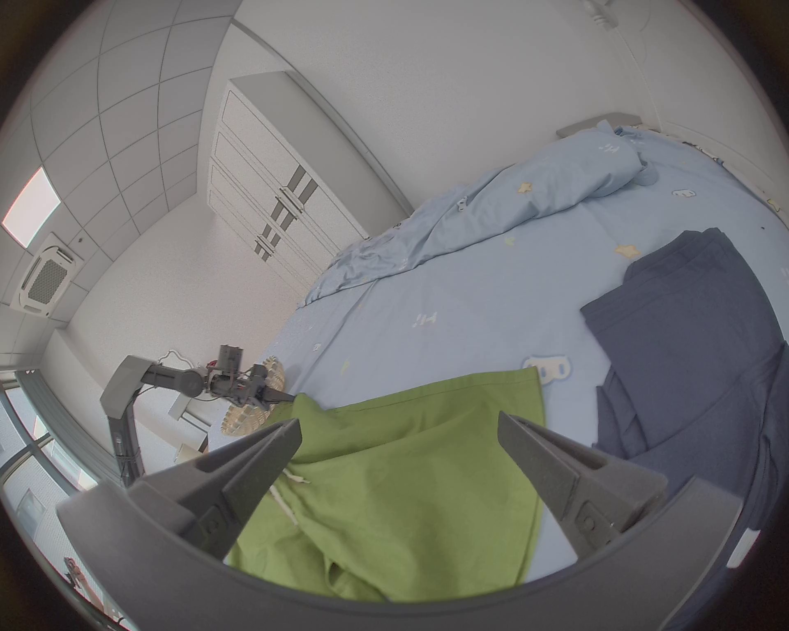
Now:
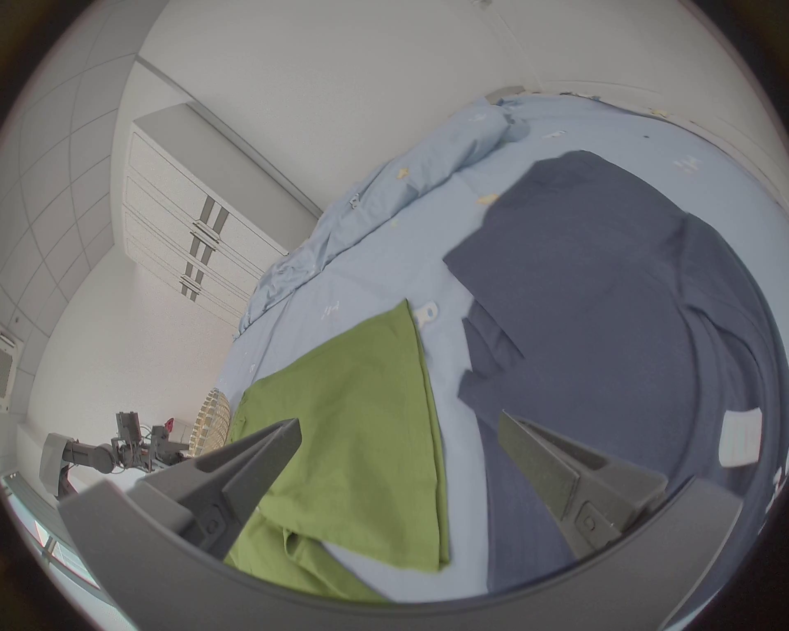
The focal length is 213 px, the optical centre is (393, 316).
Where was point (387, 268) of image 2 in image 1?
[503, 293]
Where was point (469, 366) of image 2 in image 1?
[595, 440]
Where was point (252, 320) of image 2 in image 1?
[322, 295]
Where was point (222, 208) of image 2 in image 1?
[312, 180]
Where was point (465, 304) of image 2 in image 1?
[602, 371]
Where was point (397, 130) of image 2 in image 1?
[502, 135]
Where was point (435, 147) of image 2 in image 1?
[563, 168]
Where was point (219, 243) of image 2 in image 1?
[301, 213]
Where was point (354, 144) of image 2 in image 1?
[454, 141]
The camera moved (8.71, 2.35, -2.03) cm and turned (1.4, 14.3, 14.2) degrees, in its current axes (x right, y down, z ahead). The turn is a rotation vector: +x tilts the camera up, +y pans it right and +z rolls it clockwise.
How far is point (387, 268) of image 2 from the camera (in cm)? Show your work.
Match in image 1: (503, 293)
Lens distortion: too large to triangulate
Depth ≈ 35.4 cm
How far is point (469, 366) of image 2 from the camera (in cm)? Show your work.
Match in image 1: (595, 440)
Lens distortion: too large to triangulate
Depth ≈ 17.3 cm
